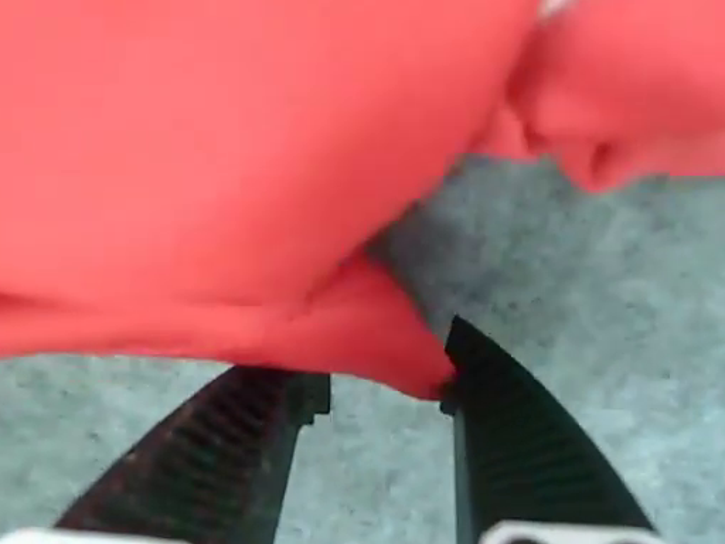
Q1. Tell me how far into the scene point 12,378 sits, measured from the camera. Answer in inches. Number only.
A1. 5.7

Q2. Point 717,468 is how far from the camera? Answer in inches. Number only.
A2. 5.9

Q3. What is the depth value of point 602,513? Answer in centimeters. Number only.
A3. 8.4

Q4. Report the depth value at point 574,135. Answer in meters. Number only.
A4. 0.097

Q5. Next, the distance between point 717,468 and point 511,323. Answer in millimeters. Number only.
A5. 67

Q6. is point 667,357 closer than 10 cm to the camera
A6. nope

